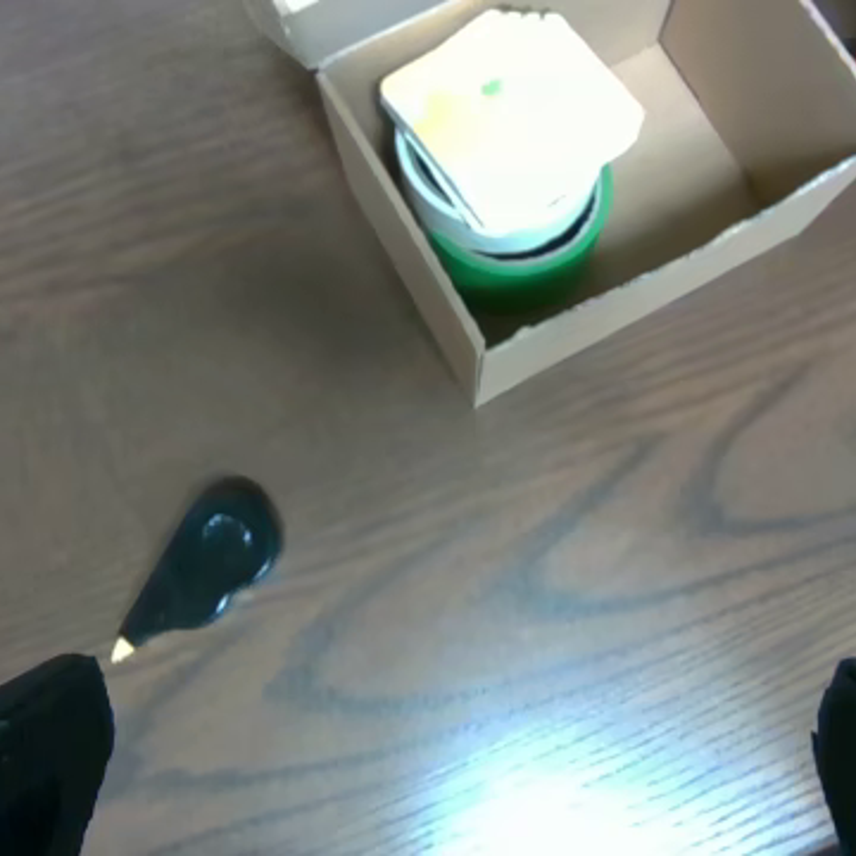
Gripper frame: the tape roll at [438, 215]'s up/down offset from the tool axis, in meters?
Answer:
0.013 metres up
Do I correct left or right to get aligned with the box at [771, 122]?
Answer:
right
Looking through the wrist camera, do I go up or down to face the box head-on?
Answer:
up
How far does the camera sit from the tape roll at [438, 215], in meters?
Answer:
0.313 metres
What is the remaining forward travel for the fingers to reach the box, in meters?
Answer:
0.321 metres
